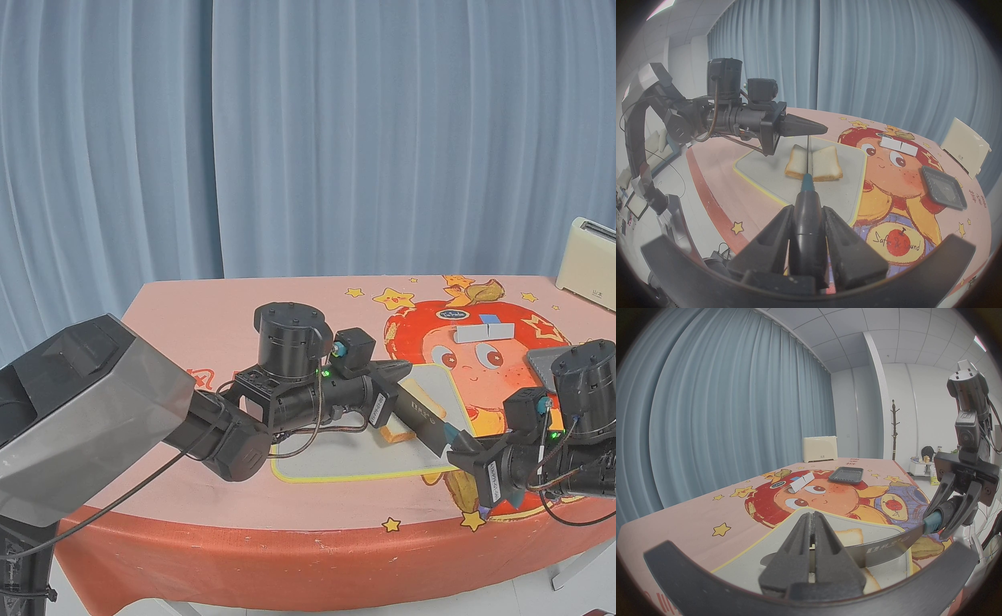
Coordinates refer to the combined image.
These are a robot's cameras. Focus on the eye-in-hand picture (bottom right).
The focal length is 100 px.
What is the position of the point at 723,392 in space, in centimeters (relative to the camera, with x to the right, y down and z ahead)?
(-69.3, -56.2, 60.4)

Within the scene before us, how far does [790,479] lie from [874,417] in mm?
2755

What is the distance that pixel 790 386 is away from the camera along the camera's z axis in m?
1.216

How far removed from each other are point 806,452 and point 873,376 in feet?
6.848

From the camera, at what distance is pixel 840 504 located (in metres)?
0.213

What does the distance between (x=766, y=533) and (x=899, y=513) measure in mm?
242

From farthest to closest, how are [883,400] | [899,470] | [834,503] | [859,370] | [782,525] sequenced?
[859,370] > [883,400] > [899,470] > [834,503] > [782,525]

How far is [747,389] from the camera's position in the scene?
769 mm

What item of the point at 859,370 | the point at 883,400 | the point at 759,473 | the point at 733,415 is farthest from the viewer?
the point at 859,370

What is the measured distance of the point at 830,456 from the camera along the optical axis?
67.4 cm

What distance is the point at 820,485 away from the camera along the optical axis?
318 millimetres

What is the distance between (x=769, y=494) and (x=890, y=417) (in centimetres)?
177.9

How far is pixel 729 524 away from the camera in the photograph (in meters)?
0.151

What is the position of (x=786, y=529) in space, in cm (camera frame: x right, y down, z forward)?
(-3.6, 11.0, 14.8)

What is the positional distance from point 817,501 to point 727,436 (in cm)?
86.2

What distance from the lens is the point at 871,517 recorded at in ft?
0.522

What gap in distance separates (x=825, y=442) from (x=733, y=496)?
1.840 ft

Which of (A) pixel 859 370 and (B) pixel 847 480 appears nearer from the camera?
(B) pixel 847 480

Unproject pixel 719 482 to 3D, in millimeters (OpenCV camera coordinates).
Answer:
(-699, 163, 652)

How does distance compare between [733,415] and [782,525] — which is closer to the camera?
[782,525]

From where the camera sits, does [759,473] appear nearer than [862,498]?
No

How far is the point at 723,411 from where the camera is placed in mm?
642

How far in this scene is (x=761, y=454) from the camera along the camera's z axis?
1005 mm
